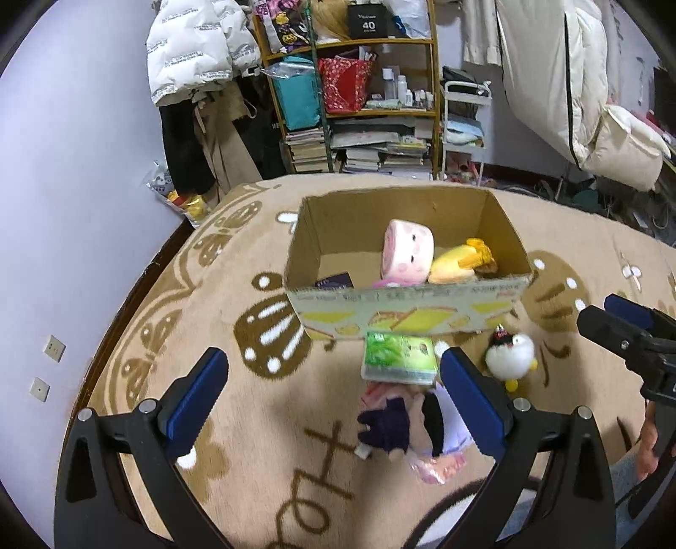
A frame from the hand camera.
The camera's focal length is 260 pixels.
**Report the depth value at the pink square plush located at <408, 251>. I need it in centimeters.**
29.8 centimeters

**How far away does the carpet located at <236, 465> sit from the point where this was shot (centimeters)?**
22.1 centimeters

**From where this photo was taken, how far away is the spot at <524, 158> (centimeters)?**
107.5 centimeters

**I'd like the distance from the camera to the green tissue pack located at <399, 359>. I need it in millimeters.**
241 millimeters

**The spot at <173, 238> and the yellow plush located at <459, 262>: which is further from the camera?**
the spot at <173, 238>

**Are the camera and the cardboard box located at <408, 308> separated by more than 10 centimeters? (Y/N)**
Y

